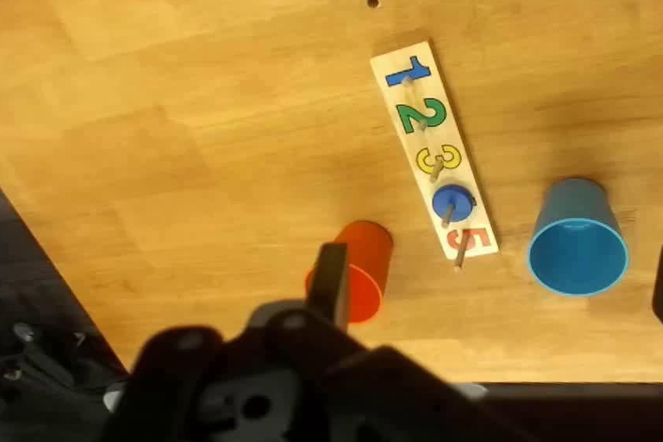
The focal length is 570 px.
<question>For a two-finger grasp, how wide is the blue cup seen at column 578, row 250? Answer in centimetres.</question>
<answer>My estimate is 7.8 centimetres.</answer>
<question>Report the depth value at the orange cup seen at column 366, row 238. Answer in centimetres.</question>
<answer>The depth is 55.8 centimetres.</answer>
